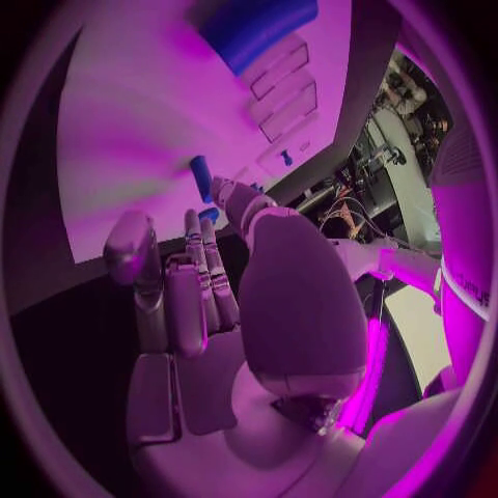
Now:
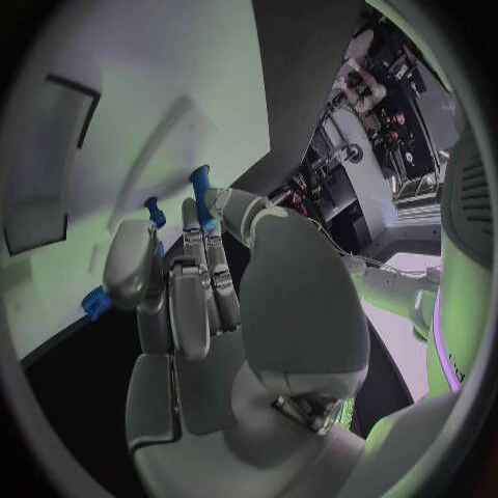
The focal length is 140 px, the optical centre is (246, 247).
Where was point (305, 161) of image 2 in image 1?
[351, 157]
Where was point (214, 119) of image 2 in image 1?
[319, 121]
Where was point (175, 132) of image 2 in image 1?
[308, 123]
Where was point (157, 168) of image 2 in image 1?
[296, 135]
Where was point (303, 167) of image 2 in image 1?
[349, 162]
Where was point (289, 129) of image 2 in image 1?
[345, 130]
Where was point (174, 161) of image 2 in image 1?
[301, 135]
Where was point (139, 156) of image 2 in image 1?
[296, 127]
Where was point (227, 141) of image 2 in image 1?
[318, 132]
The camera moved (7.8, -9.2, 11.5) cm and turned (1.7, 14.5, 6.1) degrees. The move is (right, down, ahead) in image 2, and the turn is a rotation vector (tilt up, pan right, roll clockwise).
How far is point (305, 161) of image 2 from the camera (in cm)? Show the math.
Same point in image 1: (351, 157)
Lens distortion: too large to triangulate
Depth by eye ≈ 45.9 cm
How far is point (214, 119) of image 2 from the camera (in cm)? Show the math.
Same point in image 1: (319, 121)
Lens distortion: too large to triangulate
Depth by eye ≈ 8.7 cm
